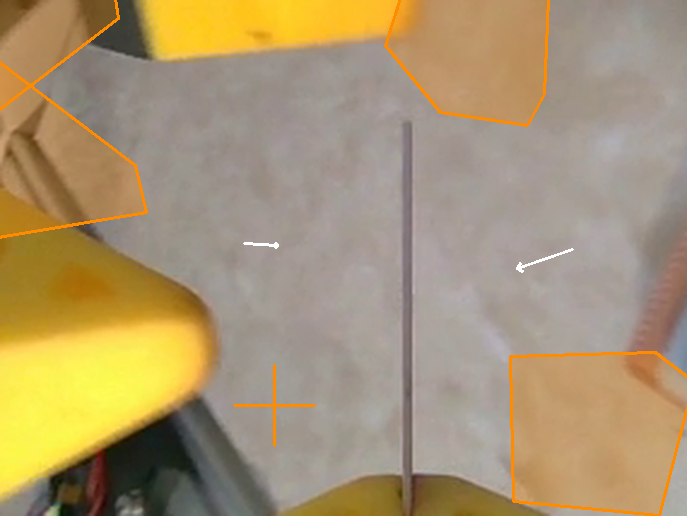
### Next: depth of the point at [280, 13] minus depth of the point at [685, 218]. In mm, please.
-78

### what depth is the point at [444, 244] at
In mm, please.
319

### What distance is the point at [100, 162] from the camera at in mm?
594

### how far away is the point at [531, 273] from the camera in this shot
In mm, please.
285

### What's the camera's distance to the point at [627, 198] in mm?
259

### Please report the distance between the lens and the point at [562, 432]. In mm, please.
267

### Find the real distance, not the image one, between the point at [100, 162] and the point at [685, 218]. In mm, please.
427

